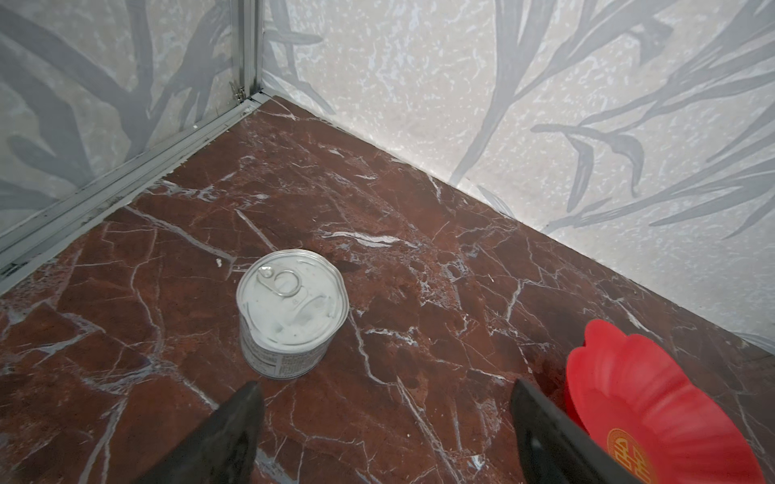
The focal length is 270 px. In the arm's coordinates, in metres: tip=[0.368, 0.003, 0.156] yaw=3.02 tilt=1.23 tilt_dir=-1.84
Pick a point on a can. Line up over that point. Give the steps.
Can: pixel (292, 311)
Where the gripper would land: (306, 453)
Gap right in the image ≈ -0.033 m
Gap up in the image ≈ 0.067 m
Image right, in the arm's axes = (cos(yaw), sin(yaw)) = (cos(3.02), sin(3.02)) = (-0.993, 0.121)
Image up, in the arm's axes = (-sin(yaw), cos(yaw)) = (-0.121, -0.993)
Move = gap right · image right + gap up · image up = -0.033 · (-0.993, 0.121) + 0.067 · (-0.121, -0.993) = (0.025, -0.071) m
Goal = tip + move = (0.368, 0.003) + (0.025, -0.071) = (0.393, -0.068) m
Distance to move = √(0.025² + (-0.071)²) = 0.075 m
Lined up already (within 0.02 m)? 0.075 ≥ 0.02, so no
